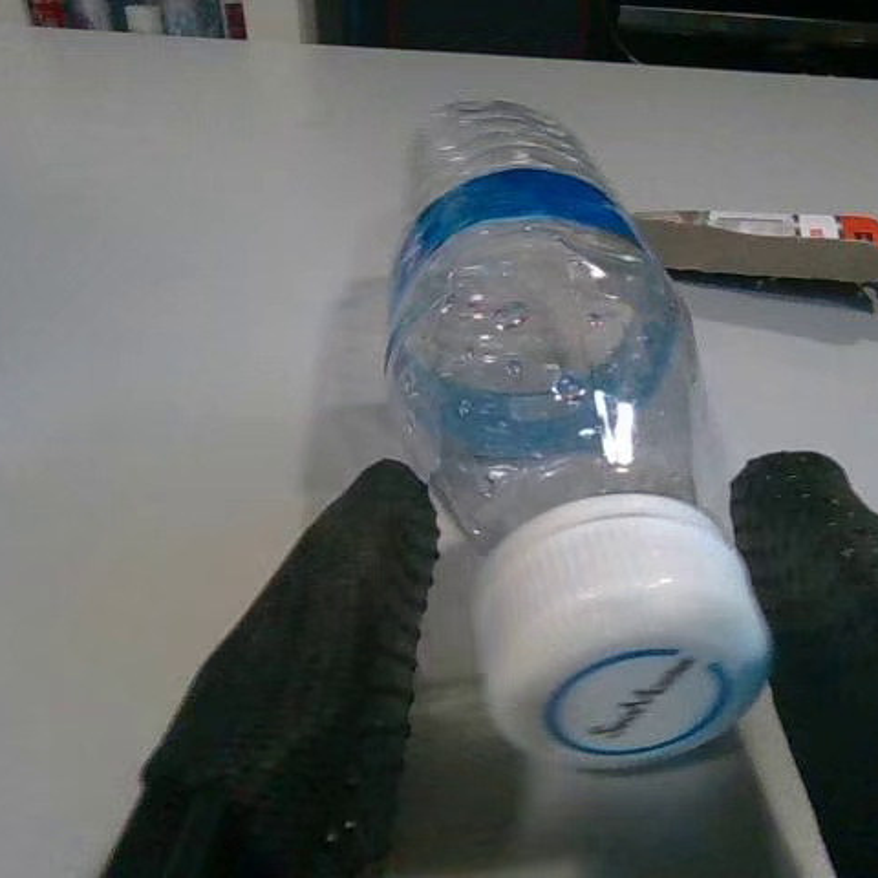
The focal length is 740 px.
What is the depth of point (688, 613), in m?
0.071
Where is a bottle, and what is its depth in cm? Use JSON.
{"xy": [544, 379], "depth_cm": 10.4}
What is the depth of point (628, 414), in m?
0.099
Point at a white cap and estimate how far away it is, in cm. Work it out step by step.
Location: (624, 635)
Opposite edges: (482, 660), (755, 599)
Apparent size = √((755 - 482)² + (660 - 599)²) = 280 px
Physical size ≈ 2.9 cm
Depth = focal length × physical size / apparent size = 740 × 2.9 / 280 = 7.7 cm
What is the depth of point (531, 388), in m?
0.103
